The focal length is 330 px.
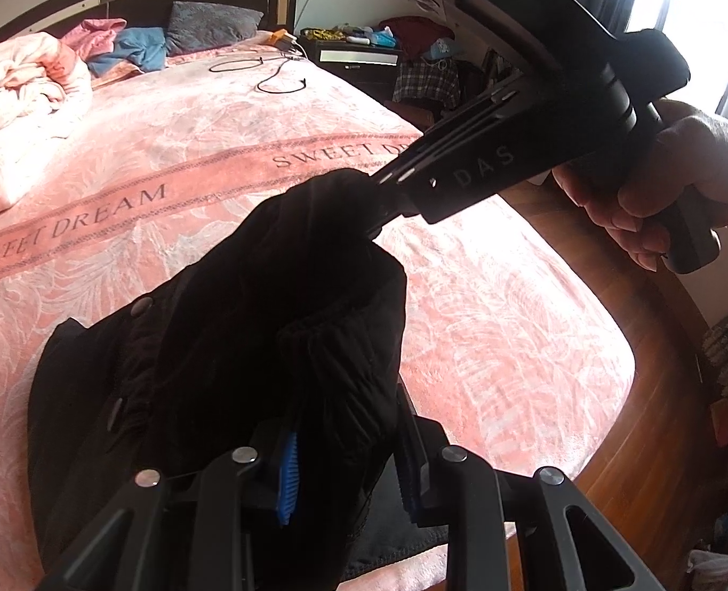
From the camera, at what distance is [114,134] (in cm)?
52.3

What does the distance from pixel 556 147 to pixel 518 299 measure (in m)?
0.357

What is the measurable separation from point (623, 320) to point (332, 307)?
1.625 meters

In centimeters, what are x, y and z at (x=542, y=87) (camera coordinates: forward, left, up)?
(7.2, -5.4, 6.2)

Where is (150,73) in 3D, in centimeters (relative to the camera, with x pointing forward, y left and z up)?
(85.2, 81.5, 88.7)

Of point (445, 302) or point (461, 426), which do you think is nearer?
point (461, 426)

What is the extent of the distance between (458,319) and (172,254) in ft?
1.107

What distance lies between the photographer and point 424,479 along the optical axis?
0.070 meters

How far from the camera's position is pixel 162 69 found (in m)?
0.881

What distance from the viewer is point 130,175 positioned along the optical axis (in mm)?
426

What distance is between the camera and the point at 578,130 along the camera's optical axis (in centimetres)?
6.9

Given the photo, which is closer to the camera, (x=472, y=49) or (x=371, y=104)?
(x=371, y=104)

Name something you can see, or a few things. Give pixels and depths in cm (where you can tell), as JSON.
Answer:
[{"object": "cluttered nightstand", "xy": [359, 58], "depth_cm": 140.1}, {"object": "rolled pink duvet", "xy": [2, 106]}, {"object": "black cable", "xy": [274, 74]}, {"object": "pink bed", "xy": [135, 170], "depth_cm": 43.8}]

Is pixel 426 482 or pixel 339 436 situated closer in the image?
pixel 426 482

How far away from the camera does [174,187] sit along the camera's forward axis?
0.416m

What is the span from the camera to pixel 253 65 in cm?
89.7

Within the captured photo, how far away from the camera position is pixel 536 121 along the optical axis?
0.072 meters

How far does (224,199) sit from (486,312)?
37.1cm
